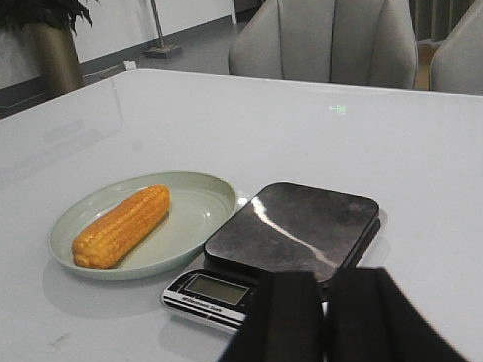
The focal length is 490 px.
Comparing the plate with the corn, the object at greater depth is the plate.
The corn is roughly 4.4 centimeters across.
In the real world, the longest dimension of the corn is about 12.9 centimeters.
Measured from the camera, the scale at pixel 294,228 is 47.5 centimeters away.
